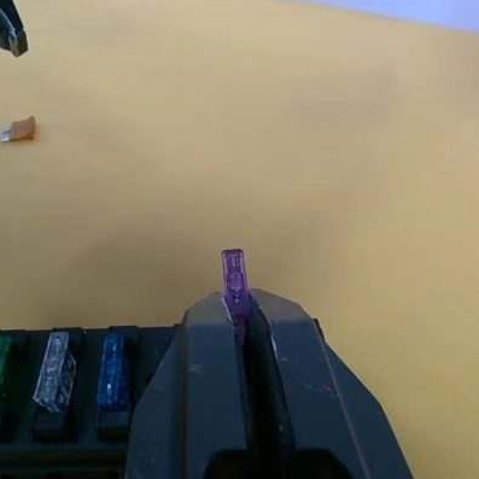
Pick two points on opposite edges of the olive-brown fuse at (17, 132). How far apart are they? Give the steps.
Physical size ≈ 2.0 cm
Endpoints: (0, 138), (35, 127)
Size in the image = √((35 − 0)² + (138 − 127)²) = 37 px
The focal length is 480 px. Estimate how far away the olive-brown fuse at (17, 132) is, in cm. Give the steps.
Depth = focal length × physical size / size in the image = 480 × 2.0 / 37 = 25.9 cm
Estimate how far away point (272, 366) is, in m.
0.070
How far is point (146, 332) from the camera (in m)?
0.142
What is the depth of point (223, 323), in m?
0.075
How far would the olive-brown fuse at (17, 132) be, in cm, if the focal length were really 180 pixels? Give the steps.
Depth = focal length × physical size / size in the image = 180 × 2.0 / 37 = 9.7 cm
